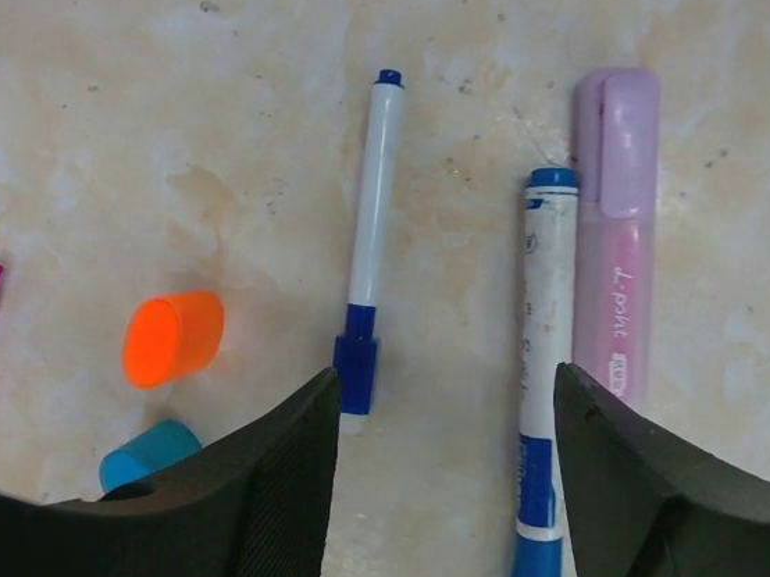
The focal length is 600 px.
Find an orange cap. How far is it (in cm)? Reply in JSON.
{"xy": [178, 323], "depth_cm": 16.4}
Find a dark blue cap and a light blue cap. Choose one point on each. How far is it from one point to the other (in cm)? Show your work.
Dark blue cap: at (546, 175), depth ~ 17.7 cm
Light blue cap: at (166, 444), depth ~ 18.0 cm
Difference in the image plane ~ 13.9 cm
Depth difference = 18.0 - 17.7 = 0.3 cm
Straight-line distance = sqrt(difference in the image plane**2 + depth difference**2) = sqrt(13.9**2 + 0.3**2) = 13.9 cm
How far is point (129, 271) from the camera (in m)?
0.191
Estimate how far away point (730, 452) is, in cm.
19.7
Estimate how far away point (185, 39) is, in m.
0.186
